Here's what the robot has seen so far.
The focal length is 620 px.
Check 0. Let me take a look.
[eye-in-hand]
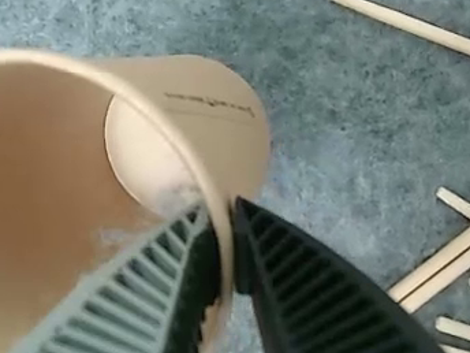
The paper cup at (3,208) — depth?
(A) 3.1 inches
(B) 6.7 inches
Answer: (B) 6.7 inches
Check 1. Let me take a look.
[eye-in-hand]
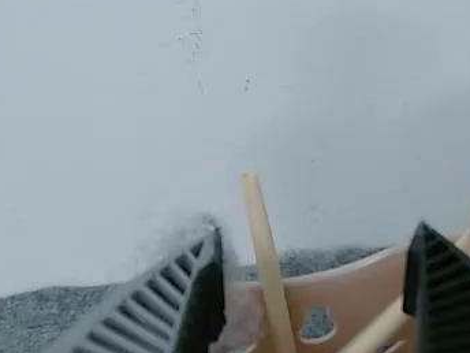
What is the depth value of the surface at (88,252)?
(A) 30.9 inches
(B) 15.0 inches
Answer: (B) 15.0 inches
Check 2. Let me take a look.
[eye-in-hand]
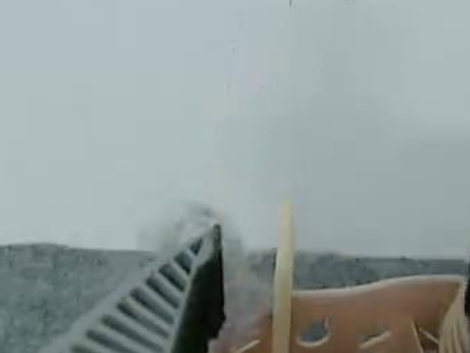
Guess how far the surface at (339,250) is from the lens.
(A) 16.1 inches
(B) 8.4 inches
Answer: (A) 16.1 inches
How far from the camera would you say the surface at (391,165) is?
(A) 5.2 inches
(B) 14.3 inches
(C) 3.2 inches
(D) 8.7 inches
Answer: (B) 14.3 inches
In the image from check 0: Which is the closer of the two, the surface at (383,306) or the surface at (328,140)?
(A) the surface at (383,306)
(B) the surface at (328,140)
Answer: (A) the surface at (383,306)
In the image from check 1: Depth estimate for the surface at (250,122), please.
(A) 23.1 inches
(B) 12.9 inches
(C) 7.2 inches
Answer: (B) 12.9 inches
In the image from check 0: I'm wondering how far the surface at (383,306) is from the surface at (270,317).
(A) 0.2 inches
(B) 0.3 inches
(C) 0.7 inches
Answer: (C) 0.7 inches
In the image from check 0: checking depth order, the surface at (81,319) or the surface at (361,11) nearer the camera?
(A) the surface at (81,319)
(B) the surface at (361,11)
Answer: (A) the surface at (81,319)
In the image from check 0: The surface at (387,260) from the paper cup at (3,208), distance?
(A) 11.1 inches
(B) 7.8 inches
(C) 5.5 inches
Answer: (C) 5.5 inches
